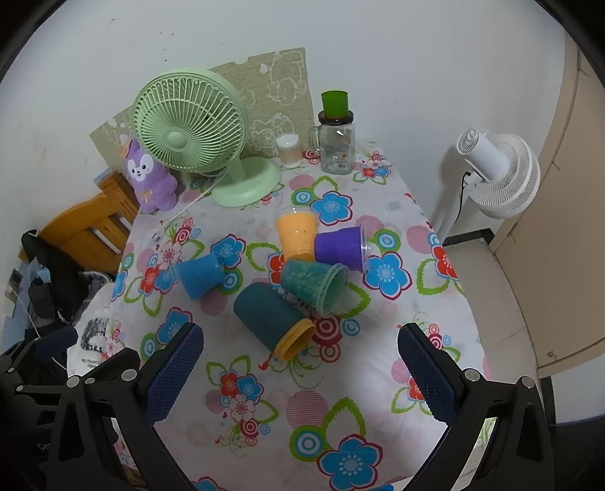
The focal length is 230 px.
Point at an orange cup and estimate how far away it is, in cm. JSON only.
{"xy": [297, 224], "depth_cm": 36.1}
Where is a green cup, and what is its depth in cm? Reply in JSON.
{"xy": [318, 283], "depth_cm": 29.4}
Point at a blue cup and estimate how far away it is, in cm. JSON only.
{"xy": [198, 275], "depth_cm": 34.4}
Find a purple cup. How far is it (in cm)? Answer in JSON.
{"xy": [345, 246], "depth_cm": 32.2}
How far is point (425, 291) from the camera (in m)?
0.327
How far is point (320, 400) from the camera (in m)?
0.269
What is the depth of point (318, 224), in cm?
42.9
